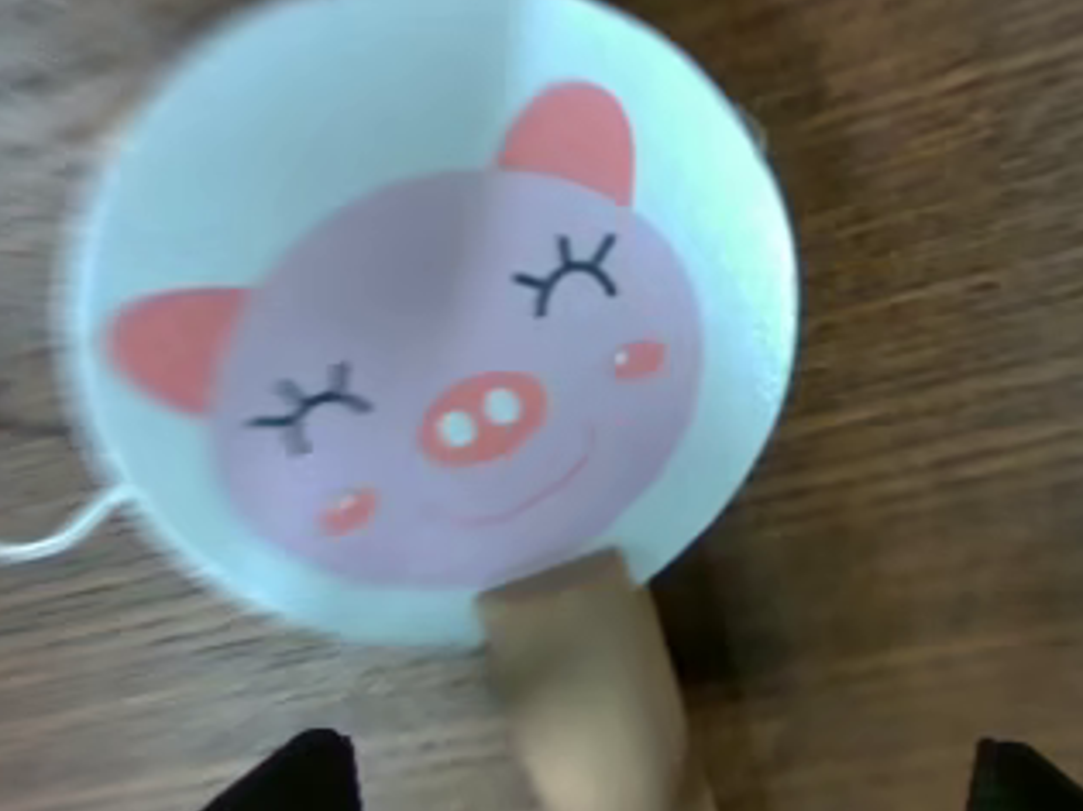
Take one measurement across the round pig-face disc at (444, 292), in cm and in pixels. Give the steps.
True span ≈ 4.9 cm
Endpoints: (88, 423), (769, 174)
Span in the image = sqrt((769 - 88)^2 + (423 - 174)^2) = 725 px
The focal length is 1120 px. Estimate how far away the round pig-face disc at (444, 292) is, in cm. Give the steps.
Distance = focal length * true span / span in the image = 1120 * 4.9 / 725 = 7.6 cm
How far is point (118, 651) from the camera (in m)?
0.110
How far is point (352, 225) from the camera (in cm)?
7.3
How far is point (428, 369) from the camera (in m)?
0.078
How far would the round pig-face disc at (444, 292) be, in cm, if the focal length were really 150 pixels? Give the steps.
Distance = focal length * true span / span in the image = 150 * 4.9 / 725 = 1.0 cm
